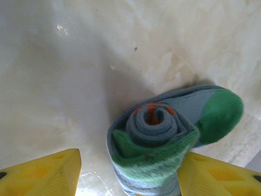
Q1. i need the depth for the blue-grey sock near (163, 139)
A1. 8.7 centimeters

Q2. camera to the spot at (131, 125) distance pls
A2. 9.3 centimeters

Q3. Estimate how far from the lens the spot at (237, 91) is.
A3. 20.0 centimeters

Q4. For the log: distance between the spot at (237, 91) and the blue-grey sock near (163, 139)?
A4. 16.7 centimeters

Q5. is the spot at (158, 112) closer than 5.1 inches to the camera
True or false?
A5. true

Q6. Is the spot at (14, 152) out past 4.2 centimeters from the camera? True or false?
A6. true

